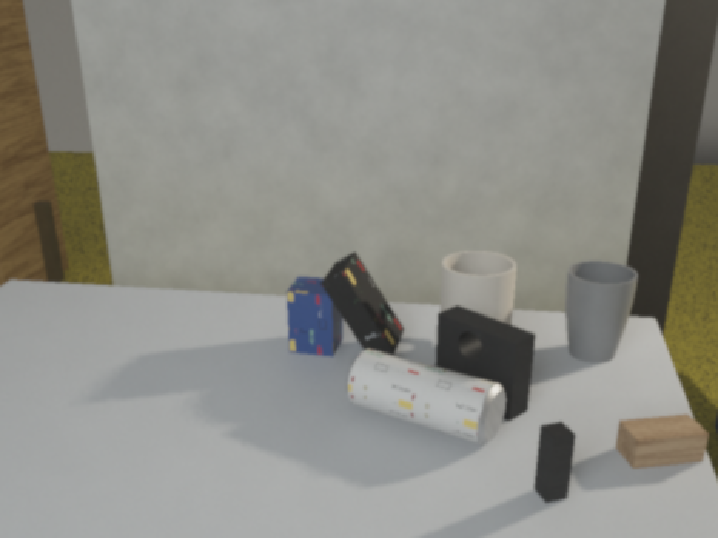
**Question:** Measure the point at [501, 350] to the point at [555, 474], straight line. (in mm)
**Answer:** 133

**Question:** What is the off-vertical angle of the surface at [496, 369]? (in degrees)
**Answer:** 0

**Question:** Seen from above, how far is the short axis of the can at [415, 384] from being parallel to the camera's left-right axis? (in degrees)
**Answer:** 59

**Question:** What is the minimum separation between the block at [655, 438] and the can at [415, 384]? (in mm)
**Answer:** 92

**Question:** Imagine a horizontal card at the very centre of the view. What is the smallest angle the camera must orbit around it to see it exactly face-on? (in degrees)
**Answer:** 69

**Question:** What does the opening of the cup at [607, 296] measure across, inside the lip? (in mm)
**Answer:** 61

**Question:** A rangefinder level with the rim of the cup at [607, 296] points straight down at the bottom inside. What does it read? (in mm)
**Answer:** 81

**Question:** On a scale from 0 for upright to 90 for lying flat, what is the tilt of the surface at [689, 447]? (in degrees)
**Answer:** 0

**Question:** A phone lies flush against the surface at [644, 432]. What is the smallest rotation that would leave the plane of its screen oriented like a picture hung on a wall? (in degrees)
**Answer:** 89

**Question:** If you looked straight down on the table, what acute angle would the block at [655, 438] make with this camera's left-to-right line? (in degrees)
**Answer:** 10

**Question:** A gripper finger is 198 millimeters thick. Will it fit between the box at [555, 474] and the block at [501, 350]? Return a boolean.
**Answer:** false

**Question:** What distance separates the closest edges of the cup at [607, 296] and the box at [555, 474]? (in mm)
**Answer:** 212

